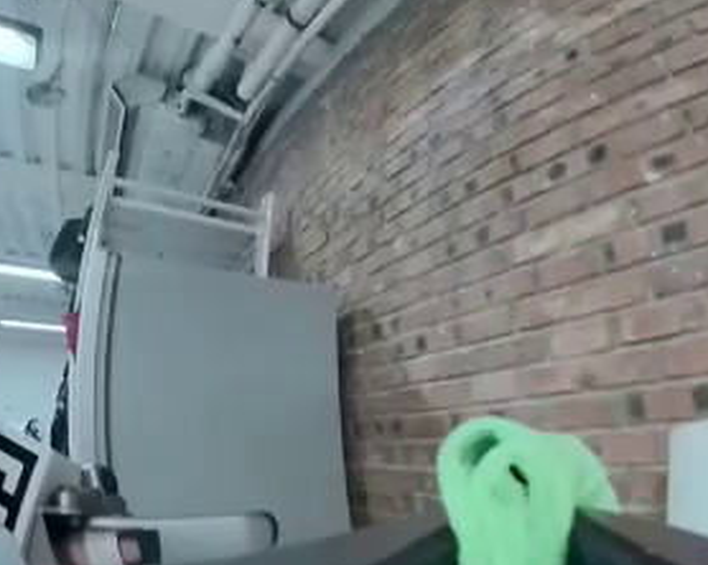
Input: What's the distance from my viewpoint to pixel (210,523)?
Output: 0.209 m.
Input: Please verify whether the lens is less than 0.4 m from pixel (472,176).
Output: Nope.
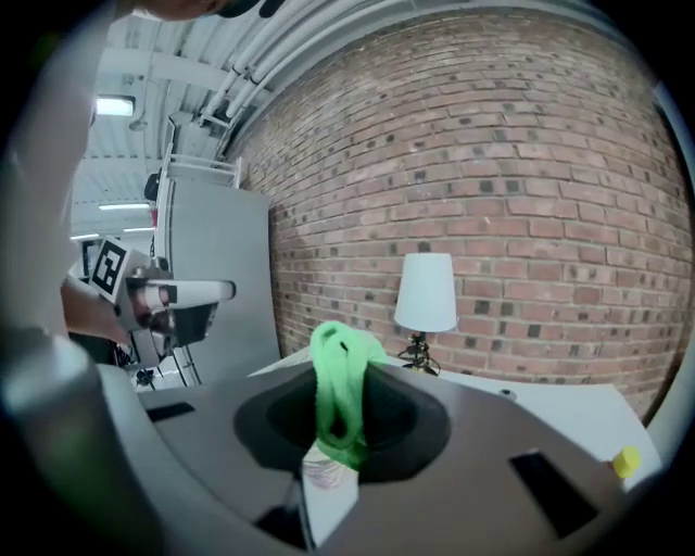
Input: What's the distance from my viewpoint to pixel (350,201)?
Output: 0.622 m.
Input: Please verify whether the lens is less than 0.5 m from pixel (250,169).
Output: Nope.
